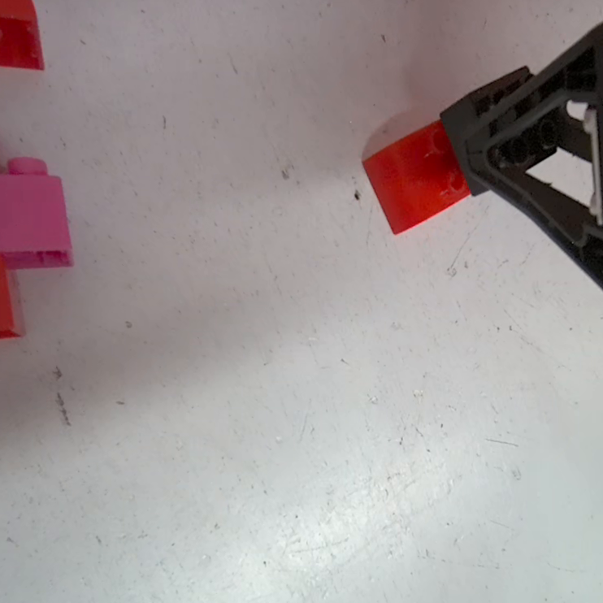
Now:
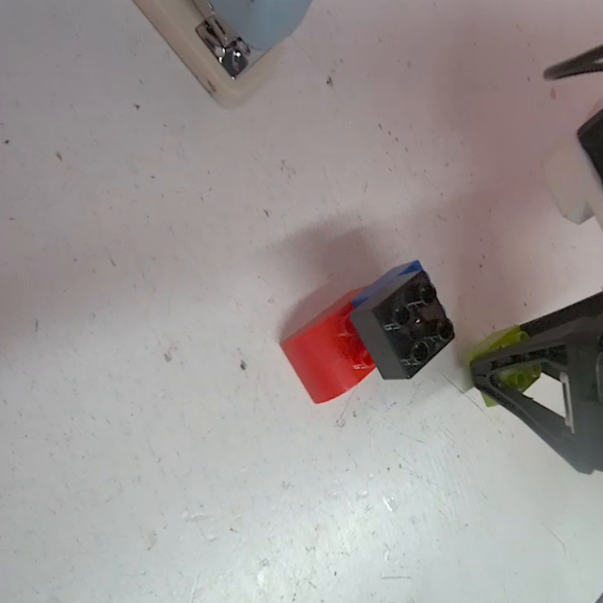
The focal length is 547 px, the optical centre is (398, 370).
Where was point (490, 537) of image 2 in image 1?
[600, 420]
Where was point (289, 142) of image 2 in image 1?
out of view
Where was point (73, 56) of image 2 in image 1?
out of view
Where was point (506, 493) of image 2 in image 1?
out of view
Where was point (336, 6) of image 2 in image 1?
out of view
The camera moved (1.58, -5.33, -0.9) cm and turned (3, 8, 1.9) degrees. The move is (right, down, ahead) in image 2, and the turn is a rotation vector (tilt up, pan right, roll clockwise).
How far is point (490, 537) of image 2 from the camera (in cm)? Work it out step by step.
Match in image 1: (600, 420)
Lens distortion: small, but non-square pixels can throw off triangulation
Depth by eye ≈ 32.5 cm
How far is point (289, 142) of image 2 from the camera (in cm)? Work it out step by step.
Match in image 1: out of view, so can't triangulate
Depth by eye ≈ 25.4 cm
